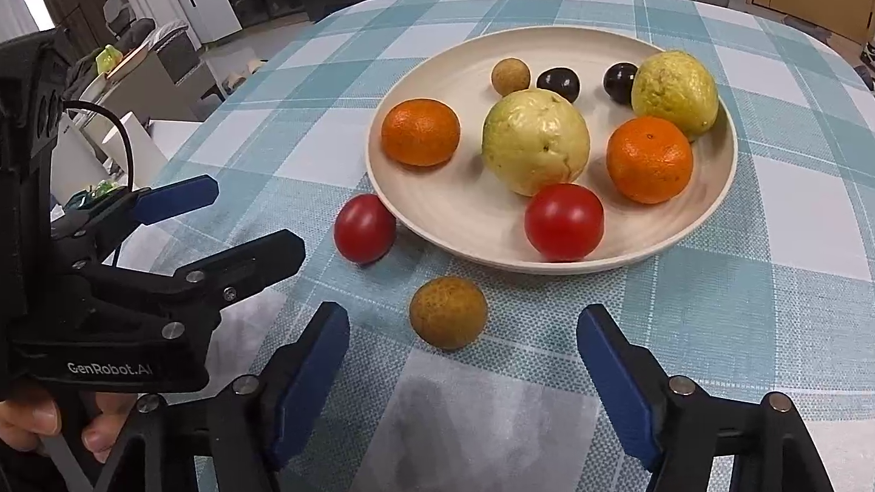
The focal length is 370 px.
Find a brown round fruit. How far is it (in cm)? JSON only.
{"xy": [447, 312], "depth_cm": 13.3}
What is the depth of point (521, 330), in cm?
15.0
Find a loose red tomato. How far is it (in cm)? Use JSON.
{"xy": [363, 228], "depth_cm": 16.7}
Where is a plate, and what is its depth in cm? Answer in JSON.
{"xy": [721, 192], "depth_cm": 13.4}
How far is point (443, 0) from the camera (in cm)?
41.7
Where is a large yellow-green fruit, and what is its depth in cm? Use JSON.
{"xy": [536, 142], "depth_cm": 15.0}
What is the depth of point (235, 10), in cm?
228.1
